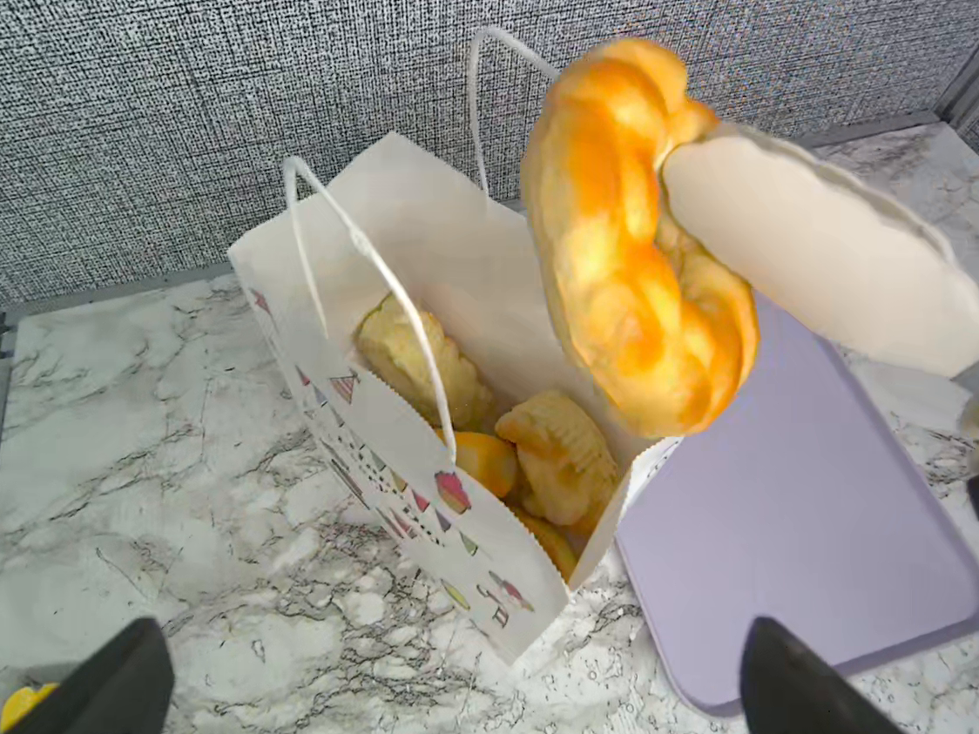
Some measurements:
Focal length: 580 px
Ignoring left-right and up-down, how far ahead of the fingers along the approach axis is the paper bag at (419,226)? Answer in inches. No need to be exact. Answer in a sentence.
The fingertips would draw level with the paper bag at (419,226) after a forward move of 11 inches.

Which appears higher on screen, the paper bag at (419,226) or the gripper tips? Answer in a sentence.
The paper bag at (419,226) is higher in the image.

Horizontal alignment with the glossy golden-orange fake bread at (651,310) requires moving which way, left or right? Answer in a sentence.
To grasp the glossy golden-orange fake bread at (651,310), the jaws have to slide right.

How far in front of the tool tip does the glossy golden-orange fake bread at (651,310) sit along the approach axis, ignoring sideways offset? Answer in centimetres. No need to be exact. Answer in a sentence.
Moving straight along its axis, the tool tip reaches the level of the glossy golden-orange fake bread at (651,310) after 6 centimetres.

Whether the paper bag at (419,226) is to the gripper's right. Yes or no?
no

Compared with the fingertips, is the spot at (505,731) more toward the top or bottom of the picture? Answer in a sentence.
The spot at (505,731) is nearer the bottom of the picture than the fingertips.

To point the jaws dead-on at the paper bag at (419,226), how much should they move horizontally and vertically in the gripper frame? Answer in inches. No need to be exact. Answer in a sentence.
To center the paper bag at (419,226) on the tool axis, the gripper moves 1 inch left and 1 inch down.

